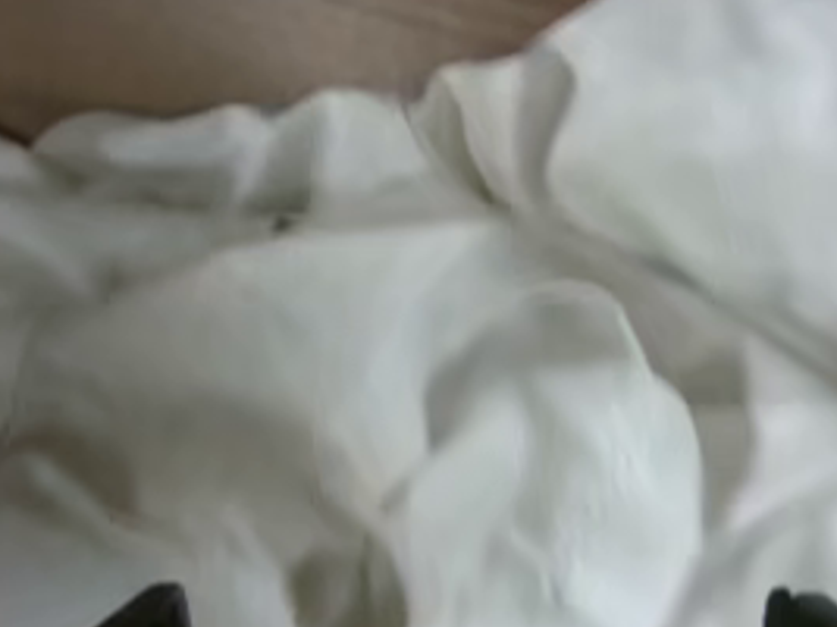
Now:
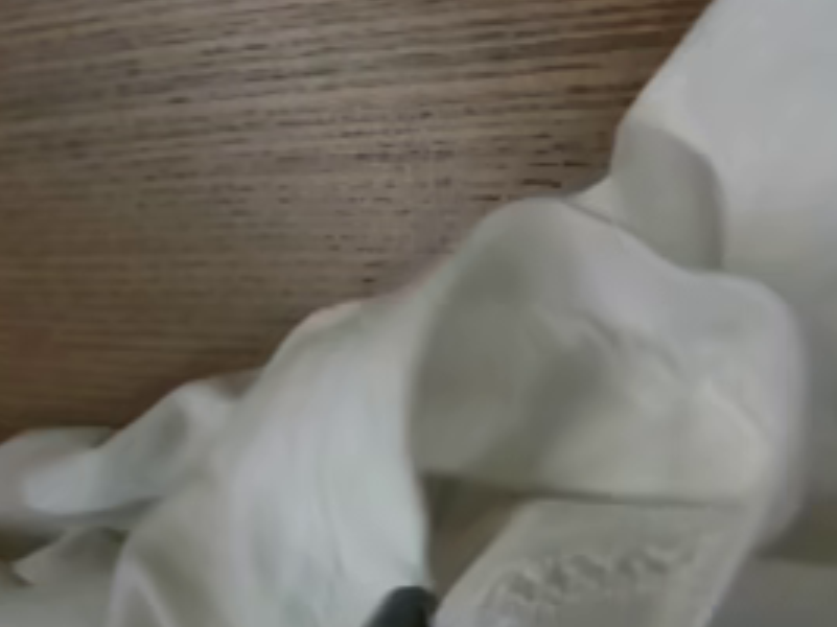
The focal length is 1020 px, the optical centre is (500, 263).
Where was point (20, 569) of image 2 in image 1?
[85, 190]
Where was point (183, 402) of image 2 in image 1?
[228, 115]
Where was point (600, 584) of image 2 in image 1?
moved
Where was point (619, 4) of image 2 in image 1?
out of view
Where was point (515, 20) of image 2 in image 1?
out of view
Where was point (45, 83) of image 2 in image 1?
out of view
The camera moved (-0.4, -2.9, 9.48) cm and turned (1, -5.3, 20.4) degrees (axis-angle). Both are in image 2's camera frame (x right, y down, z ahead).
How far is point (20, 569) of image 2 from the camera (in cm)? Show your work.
In image 1: (85, 190)
Lens distortion: small
Corrected for the turn = (85, 190) rotated by (-1, 5.3, -20.4) degrees = (193, 338)
Disparity in y = 338 - 569 = -231 px
Pixels from centre = 338 - 263 = 75 px
Depth = (focal length * move down - pixels from centre * move ahead) / disparity = (1020 * (-2.9) - 75 * 9.48) / (-231) = (-2958 - 711) / (-231) = -3669 / (-231) = 15.9 cm
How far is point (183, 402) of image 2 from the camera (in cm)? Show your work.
In image 1: (228, 115)
Lens distortion: small
Corrected for the turn = (228, 115) rotated by (-1, 5.3, -20.4) degrees = (295, 221)
Disparity in y = 221 - 402 = -181 px
Pixels from centre = 221 - 263 = -42 px
Depth = (focal length * move down - pixels from centre * move ahead) / disparity = (1020 * (-2.9) - (-42) * 9.48) / (-181) = (-2958 - (-398.16)) / (-181) = -2559.84 / (-181) = 14.1 cm
